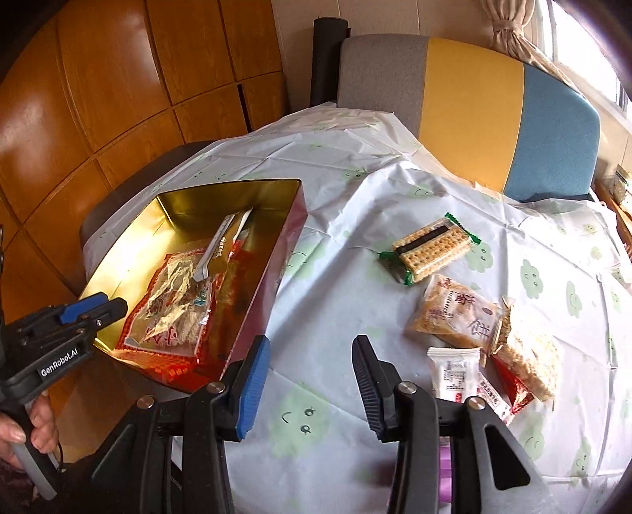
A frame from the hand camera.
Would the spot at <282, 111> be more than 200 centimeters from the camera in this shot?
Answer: no
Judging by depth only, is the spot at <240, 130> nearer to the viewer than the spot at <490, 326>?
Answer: no
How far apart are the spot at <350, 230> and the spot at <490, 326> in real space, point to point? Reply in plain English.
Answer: My estimate is 20.4 centimeters.
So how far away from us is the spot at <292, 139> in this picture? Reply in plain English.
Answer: It's 52.6 centimeters away.
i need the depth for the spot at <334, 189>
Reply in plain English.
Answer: 36.3 centimeters, roughly.
